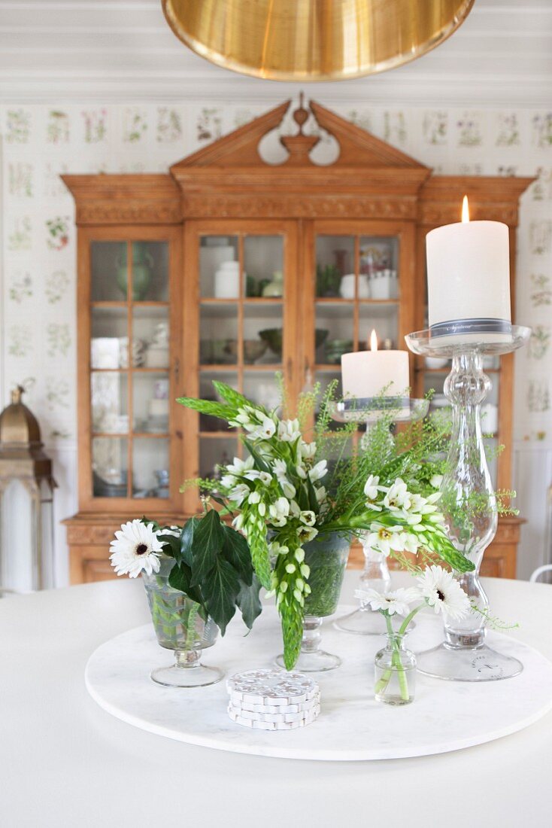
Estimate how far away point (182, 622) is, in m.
0.84
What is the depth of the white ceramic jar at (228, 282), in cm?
279.7
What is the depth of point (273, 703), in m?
0.72
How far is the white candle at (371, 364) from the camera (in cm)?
114.0
